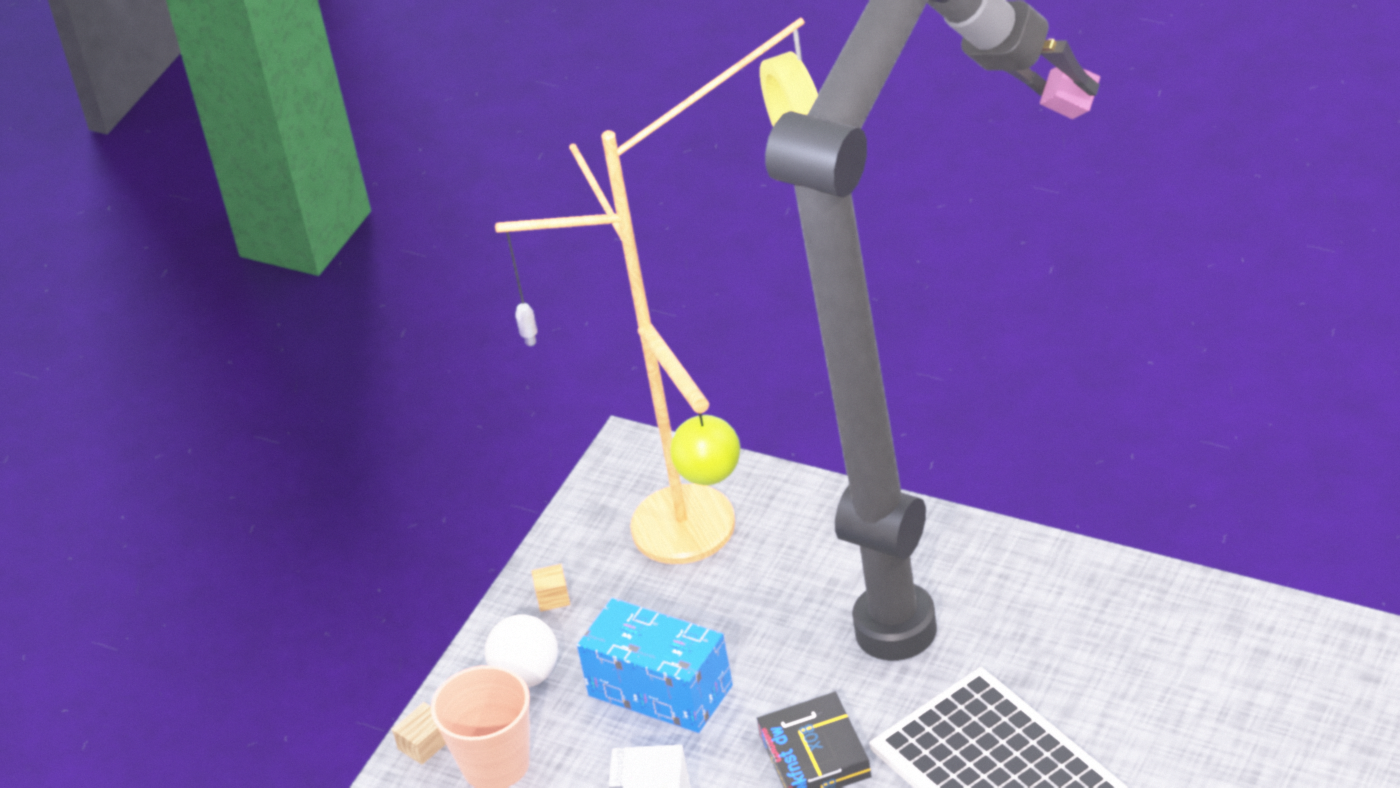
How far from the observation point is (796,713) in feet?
10.675

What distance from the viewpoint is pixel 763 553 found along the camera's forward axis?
344.3 cm

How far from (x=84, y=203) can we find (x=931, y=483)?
138.4 centimetres

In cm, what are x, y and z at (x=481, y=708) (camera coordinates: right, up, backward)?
(-19.8, -28.5, -328.9)

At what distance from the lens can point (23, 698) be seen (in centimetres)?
446.9

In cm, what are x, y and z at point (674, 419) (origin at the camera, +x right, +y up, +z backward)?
(-3.3, -3.3, -468.1)

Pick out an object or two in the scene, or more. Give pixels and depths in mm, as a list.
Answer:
- box (814,744): 3224 mm
- block (418,735): 3293 mm

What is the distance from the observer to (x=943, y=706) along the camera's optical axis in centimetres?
324.8

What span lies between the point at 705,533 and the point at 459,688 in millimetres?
317

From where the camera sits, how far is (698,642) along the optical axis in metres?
3.272

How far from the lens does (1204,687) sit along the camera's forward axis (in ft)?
10.652

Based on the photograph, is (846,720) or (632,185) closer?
(846,720)

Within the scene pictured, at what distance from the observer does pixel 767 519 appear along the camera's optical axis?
3475 millimetres

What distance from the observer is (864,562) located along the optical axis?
128.54 inches

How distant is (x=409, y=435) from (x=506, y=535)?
24.3cm

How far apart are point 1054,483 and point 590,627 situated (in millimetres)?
1321

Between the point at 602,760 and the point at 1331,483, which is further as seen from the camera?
the point at 1331,483
